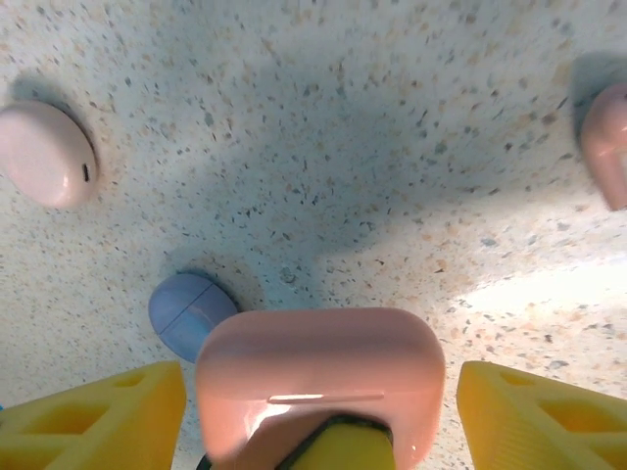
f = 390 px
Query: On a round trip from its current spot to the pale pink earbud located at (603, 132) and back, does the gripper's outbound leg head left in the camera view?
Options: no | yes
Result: no
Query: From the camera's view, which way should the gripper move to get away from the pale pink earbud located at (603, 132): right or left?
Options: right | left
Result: left
